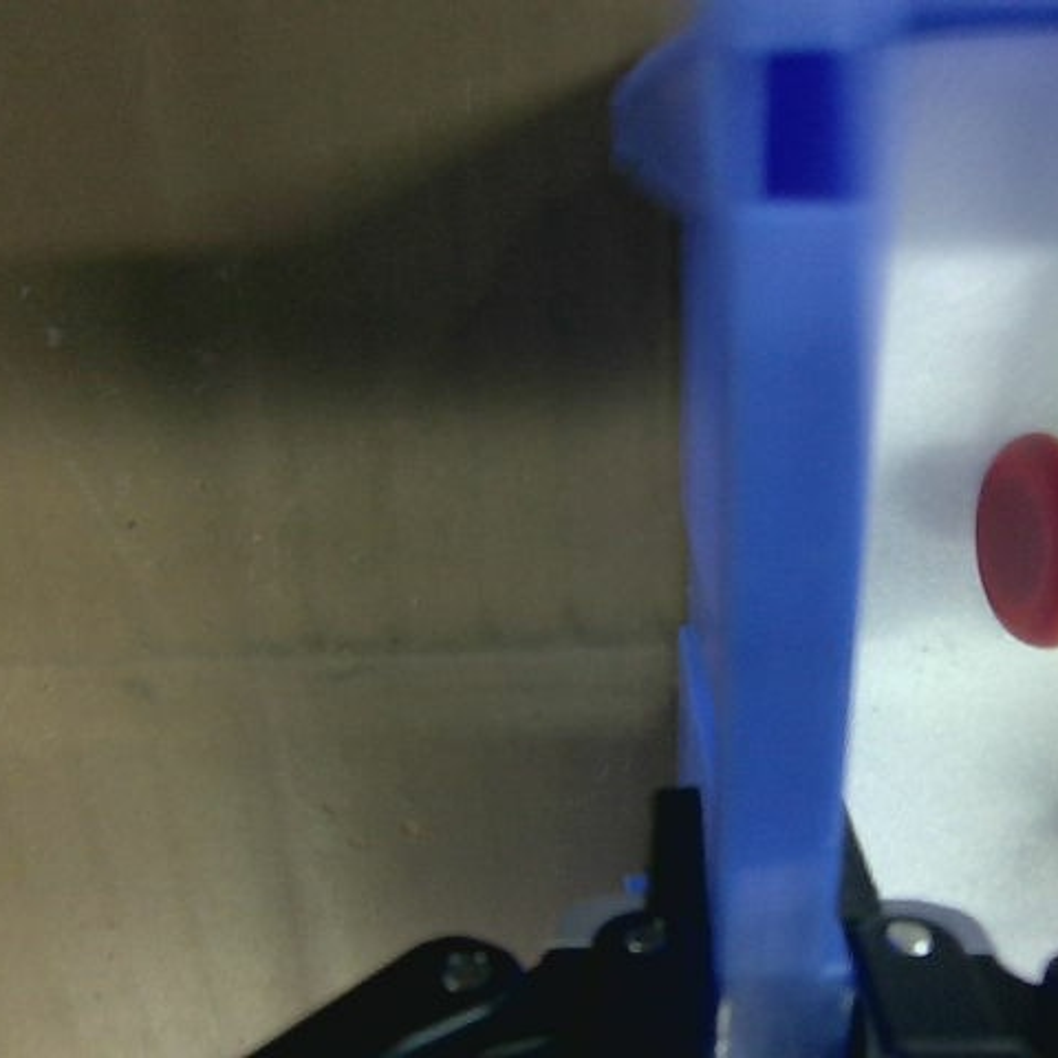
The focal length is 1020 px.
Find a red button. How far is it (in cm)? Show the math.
Pixel: (1043, 519)
Endpoints: (1043, 435), (1043, 644)
Size in pixels = 644 - 435 = 209 px
Real size: about 3.8 cm
Distance = focal length * real size / size in pixels = 1020 * 3.8 / 209 = 18.5 cm
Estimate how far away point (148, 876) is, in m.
0.257
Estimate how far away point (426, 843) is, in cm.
26.0
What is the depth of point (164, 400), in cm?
21.7
